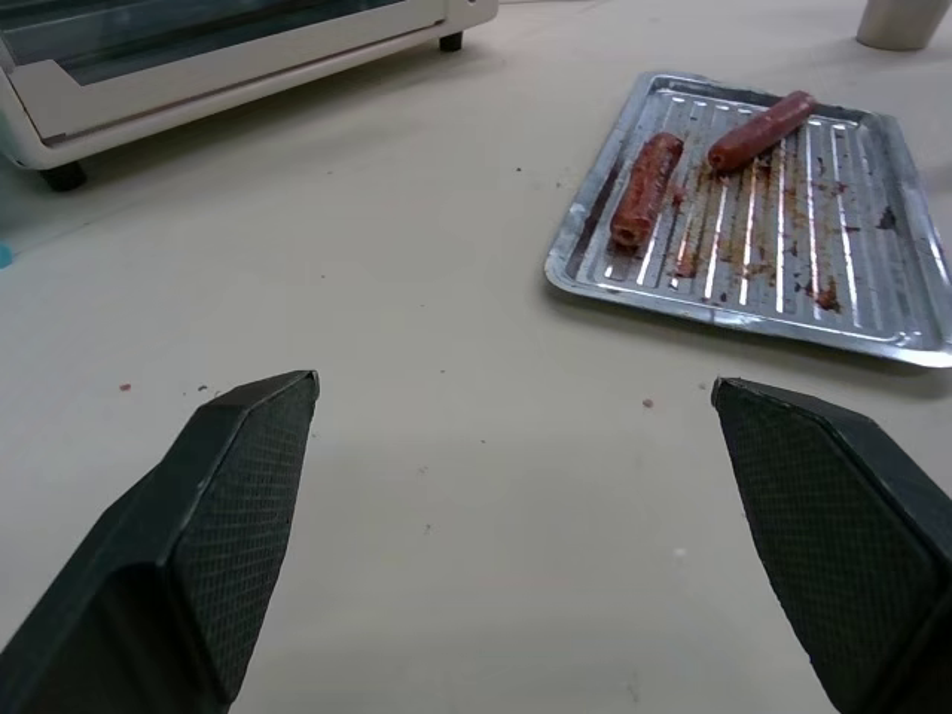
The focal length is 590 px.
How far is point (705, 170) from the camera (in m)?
0.29
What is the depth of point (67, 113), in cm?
25.4
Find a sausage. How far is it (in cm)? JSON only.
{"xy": [640, 207], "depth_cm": 24.4}
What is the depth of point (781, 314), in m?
0.21
